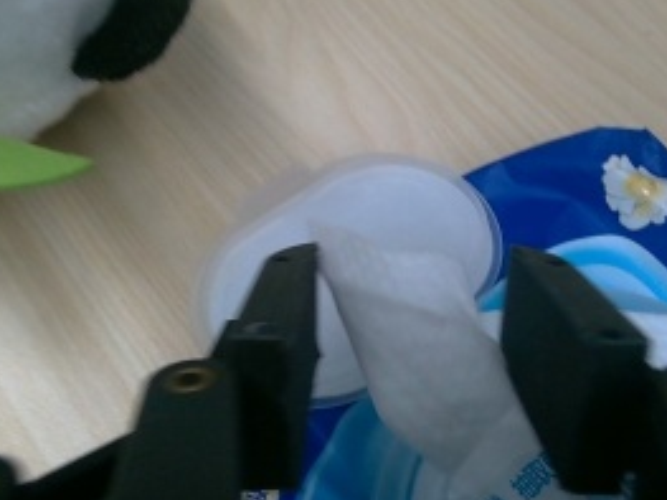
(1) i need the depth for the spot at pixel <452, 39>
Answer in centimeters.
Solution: 22.2
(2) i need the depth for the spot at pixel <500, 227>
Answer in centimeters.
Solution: 15.5
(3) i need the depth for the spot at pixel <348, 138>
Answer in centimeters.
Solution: 20.1
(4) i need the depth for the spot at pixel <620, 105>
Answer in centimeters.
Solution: 22.2
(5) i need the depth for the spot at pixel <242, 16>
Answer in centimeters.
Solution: 21.3
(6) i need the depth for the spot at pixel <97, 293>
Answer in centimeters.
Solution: 17.2
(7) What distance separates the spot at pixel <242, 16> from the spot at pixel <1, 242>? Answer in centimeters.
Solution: 11.7
